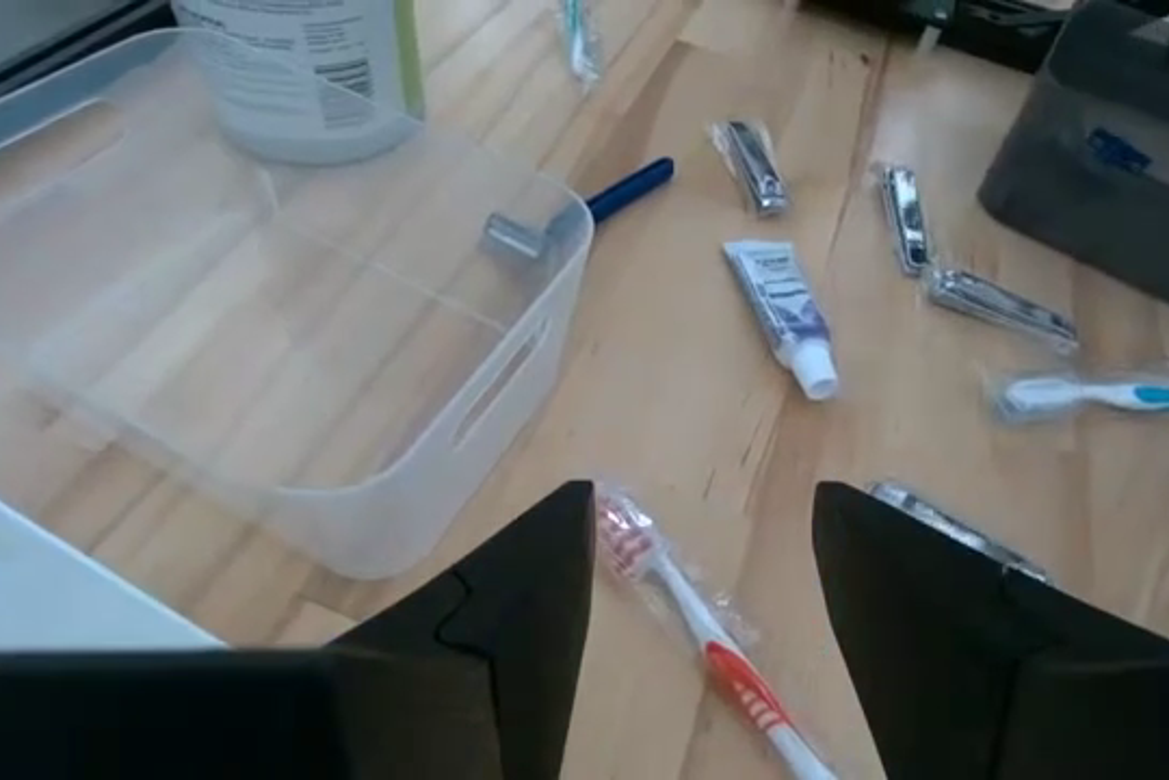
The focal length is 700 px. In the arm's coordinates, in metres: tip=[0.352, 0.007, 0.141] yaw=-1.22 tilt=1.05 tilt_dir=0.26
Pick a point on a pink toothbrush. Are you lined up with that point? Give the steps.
Pink toothbrush: at (743, 683)
Spot straight below the gripper: (602, 747)
Gap right in the image: about 0.046 m
Gap up in the image: about 0.020 m
Image right, in the arm's axes = (cos(yaw), sin(yaw)) = (cos(-1.22), sin(-1.22)) = (0.344, -0.939)
Image up, in the arm's axes = (-sin(yaw), cos(yaw)) = (0.939, 0.344)
Move = gap right * image right + gap up * image up = 0.046 * (0.344, -0.939) + 0.020 * (0.939, 0.344) = (0.035, -0.036) m
New position = tip + move = (0.352, 0.007) + (0.035, -0.036) = (0.387, -0.029) m
Distance to move = sqrt(0.035^2 + (-0.036)^2) = 0.050 m
Lined up (within 0.02 m)? 0.050 >= 0.02, so no
